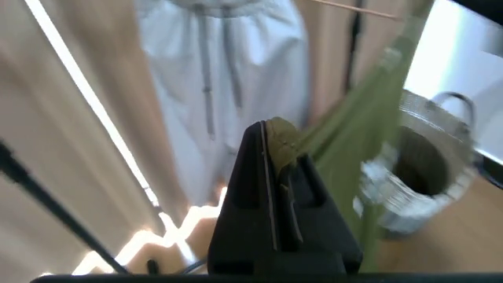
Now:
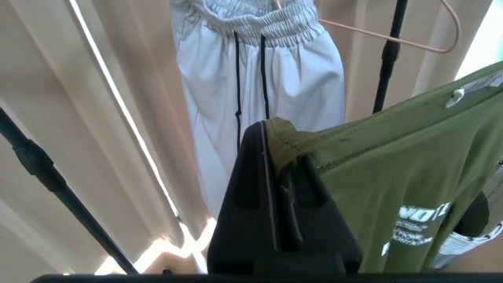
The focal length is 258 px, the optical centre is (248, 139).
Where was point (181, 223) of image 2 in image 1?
[161, 213]
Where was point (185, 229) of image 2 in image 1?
[166, 217]
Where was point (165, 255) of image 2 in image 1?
[148, 246]
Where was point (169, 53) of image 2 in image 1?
[133, 36]
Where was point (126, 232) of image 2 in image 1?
[105, 226]
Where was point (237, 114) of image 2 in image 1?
[207, 90]
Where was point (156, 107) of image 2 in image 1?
[125, 93]
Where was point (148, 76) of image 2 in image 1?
[112, 60]
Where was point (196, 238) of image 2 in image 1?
[178, 226]
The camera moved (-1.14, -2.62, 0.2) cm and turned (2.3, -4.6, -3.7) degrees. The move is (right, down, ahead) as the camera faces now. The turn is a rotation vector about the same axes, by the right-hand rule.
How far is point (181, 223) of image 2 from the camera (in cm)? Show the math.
Match in image 1: (161, 213)
Lens distortion: small
With the camera's turn undone = (161, 213) rotated by (-2.3, 4.6, 3.7) degrees = (178, 217)
Parallax in y = 217 - 223 = -6 px, too small to triangulate
Depth ≈ 105.0 cm
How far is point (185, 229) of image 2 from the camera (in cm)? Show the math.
Match in image 1: (166, 217)
Lens distortion: small
With the camera's turn undone = (166, 217) rotated by (-2.3, 4.6, 3.7) degrees = (182, 222)
Parallax in y = 222 - 229 = -7 px, too small to triangulate
Depth ≈ 108.4 cm
